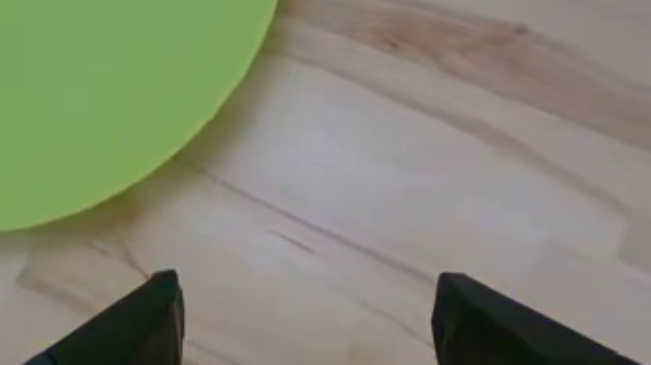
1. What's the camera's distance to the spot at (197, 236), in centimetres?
About 26.2 cm
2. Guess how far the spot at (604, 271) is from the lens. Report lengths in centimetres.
About 25.2 cm
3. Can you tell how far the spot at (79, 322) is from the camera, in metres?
About 0.254 m
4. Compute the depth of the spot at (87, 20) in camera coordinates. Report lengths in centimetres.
About 29.1 cm
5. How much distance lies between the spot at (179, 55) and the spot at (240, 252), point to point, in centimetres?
About 9.5 cm
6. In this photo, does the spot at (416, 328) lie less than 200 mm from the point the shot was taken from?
No
